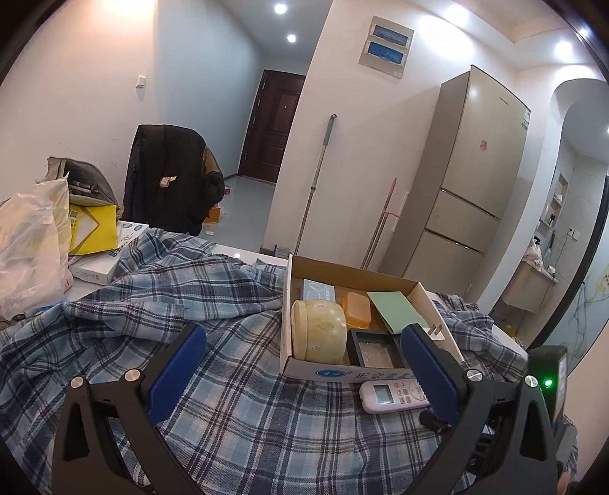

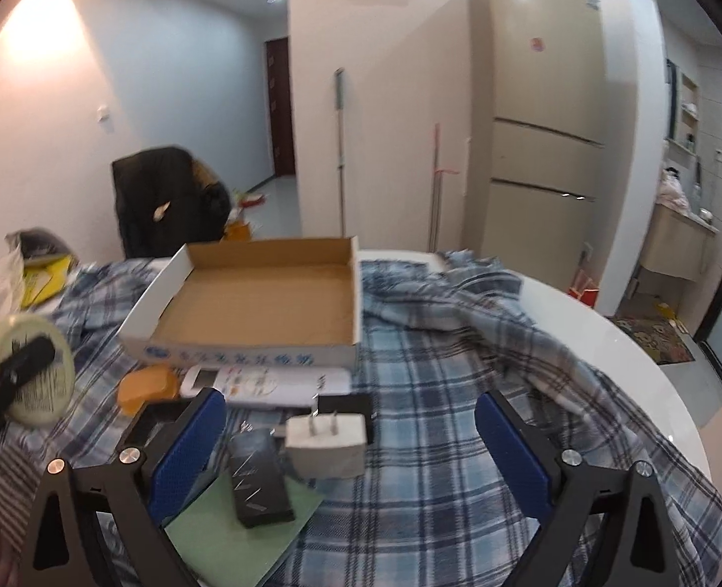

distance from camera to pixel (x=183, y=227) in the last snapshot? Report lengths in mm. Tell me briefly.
It's roughly 1286mm from the lens.
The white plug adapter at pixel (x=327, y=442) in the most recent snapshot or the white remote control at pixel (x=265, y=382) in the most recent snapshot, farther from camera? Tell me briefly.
I'd go with the white remote control.
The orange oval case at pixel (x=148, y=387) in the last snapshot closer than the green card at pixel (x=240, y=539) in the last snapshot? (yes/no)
no
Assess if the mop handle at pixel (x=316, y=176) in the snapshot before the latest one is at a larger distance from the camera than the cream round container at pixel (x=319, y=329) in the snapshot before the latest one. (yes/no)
yes
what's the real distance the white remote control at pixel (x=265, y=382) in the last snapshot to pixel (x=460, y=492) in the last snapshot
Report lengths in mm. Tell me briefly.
It comes to 168mm.
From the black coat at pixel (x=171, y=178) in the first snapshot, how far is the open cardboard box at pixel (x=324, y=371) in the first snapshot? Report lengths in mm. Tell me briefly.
Around 1325mm, point to point.
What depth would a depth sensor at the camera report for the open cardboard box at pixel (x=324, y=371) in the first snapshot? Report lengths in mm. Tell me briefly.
Roughly 206mm from the viewpoint.
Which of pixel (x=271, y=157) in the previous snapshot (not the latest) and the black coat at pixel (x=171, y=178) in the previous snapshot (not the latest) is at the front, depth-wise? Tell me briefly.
The black coat at pixel (x=171, y=178) in the previous snapshot (not the latest), it seems.
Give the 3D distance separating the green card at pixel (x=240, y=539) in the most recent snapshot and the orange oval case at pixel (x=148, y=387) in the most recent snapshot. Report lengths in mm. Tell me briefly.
Around 153mm, point to point.
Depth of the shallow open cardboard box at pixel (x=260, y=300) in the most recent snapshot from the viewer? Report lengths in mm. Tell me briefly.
Roughly 340mm.
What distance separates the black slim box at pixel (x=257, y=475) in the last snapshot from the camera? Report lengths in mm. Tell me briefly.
About 156mm from the camera.
